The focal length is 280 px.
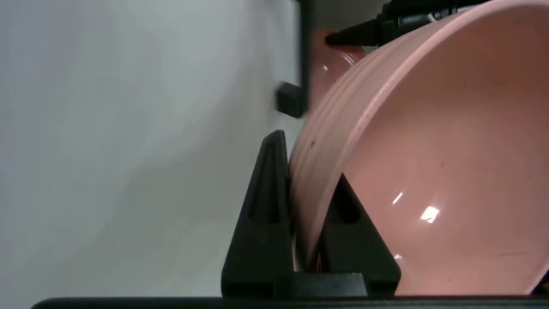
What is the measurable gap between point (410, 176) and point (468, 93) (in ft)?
0.17

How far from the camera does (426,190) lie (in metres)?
0.16

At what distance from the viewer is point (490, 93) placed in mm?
140

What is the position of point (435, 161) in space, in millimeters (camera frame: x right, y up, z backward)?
(93, -1, -160)

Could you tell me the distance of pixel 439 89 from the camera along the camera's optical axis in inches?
5.52

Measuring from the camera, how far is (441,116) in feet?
0.49

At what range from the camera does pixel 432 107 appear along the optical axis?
14.8 cm

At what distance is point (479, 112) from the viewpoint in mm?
147

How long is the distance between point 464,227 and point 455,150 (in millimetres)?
45

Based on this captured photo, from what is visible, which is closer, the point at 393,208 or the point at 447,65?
the point at 447,65

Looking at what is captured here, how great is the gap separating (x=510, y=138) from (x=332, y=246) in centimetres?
13.9

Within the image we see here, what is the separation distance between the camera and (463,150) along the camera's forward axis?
15.7cm

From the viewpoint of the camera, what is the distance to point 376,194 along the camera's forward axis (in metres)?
0.16

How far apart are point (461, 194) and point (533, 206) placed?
0.109 ft

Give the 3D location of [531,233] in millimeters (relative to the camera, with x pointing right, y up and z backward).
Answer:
(137, -39, -147)

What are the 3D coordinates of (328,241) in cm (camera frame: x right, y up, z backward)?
(1.4, -2.1, -7.3)

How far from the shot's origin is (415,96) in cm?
14.2

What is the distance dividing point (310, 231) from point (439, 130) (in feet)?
0.39

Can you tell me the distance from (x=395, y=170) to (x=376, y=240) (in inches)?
3.76

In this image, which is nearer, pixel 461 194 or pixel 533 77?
pixel 533 77
